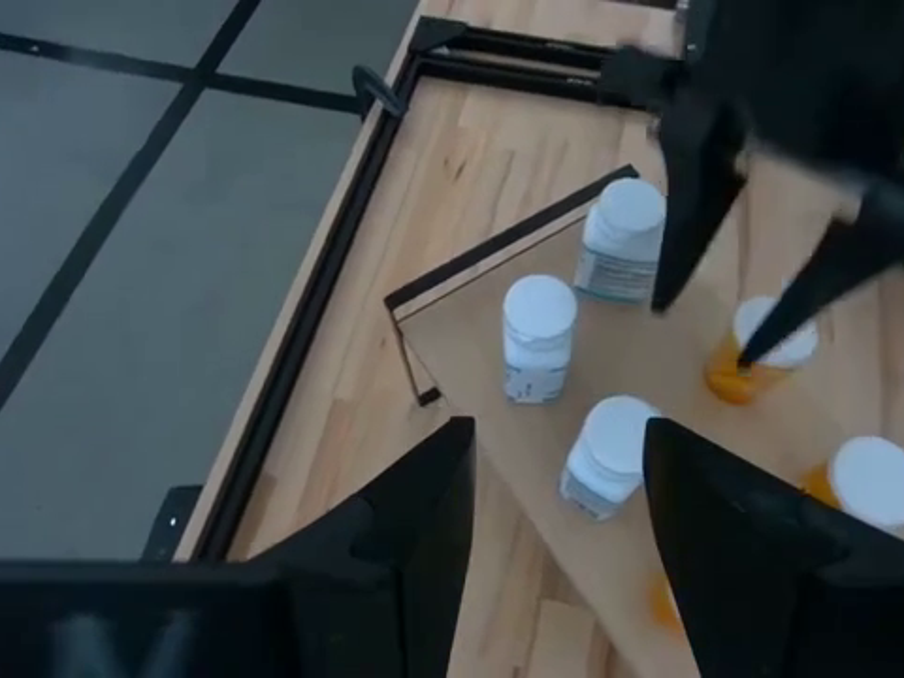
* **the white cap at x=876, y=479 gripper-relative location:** right 0.17 m, down 0.11 m, forward 0.17 m
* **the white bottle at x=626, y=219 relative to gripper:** right 0.05 m, up 0.00 m, forward 0.26 m
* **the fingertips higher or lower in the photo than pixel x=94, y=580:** higher
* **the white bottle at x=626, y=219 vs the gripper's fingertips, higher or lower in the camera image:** higher
